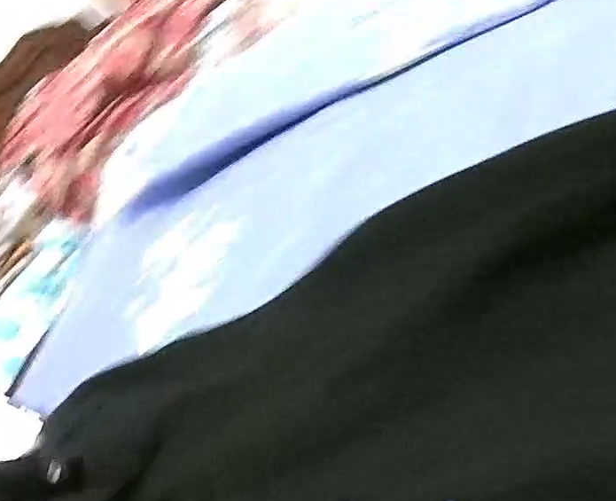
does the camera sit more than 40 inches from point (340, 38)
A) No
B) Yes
A
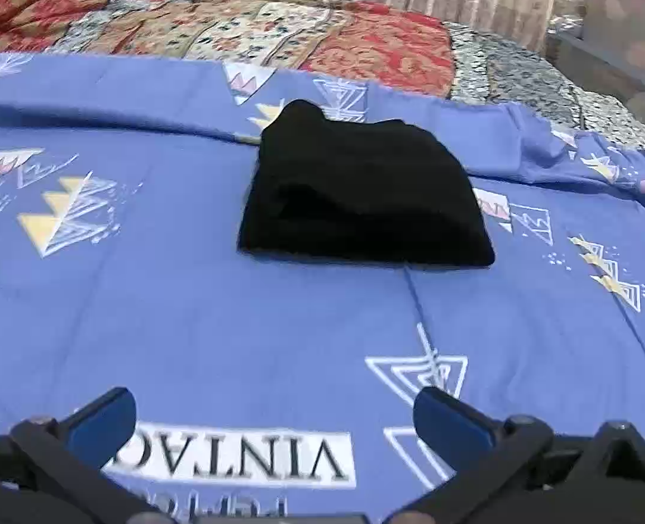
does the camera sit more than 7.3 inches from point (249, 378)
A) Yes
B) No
A
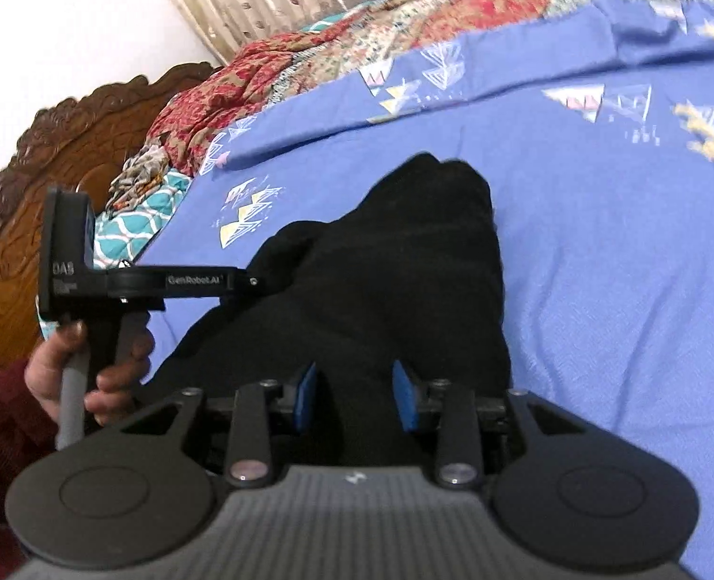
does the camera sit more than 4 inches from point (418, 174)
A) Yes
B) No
A
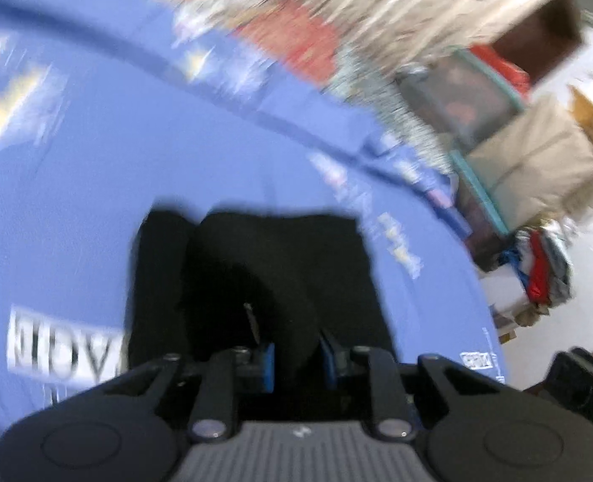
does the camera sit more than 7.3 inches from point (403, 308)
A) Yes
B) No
A
